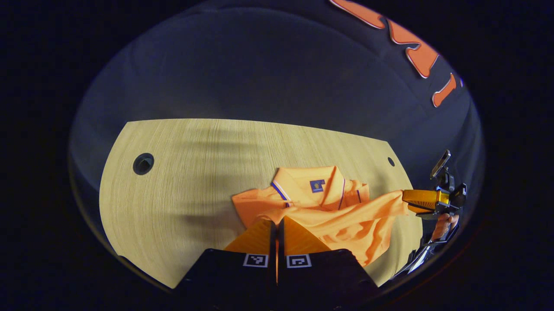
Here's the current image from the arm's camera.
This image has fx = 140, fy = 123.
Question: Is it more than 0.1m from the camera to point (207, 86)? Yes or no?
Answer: Yes

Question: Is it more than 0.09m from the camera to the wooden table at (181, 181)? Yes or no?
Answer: Yes

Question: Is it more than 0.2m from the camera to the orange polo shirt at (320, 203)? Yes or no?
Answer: Yes

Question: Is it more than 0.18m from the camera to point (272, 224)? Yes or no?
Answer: No

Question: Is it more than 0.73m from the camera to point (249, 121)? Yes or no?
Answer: No

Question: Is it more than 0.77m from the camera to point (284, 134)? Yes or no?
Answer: No

